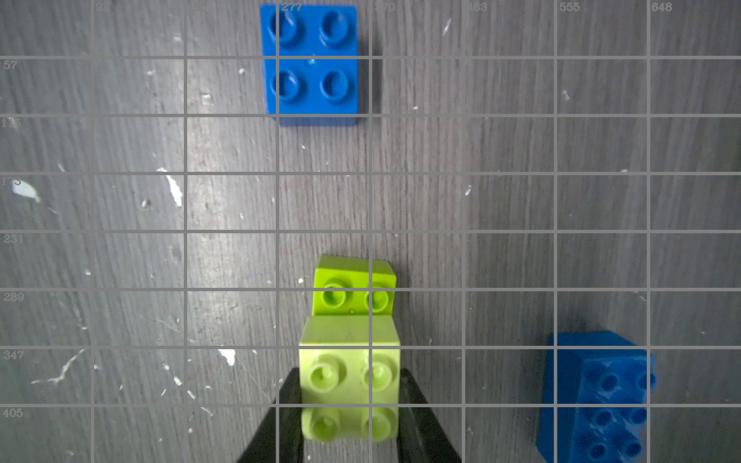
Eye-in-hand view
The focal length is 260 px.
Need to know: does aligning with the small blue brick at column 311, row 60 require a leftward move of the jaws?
yes

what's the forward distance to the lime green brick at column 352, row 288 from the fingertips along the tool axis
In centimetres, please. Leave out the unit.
1.6

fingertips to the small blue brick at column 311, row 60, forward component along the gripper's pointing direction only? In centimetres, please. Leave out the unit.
3.8

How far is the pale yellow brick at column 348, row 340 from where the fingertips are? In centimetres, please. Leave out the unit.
2.4

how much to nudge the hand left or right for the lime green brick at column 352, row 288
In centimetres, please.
0.3 to the left

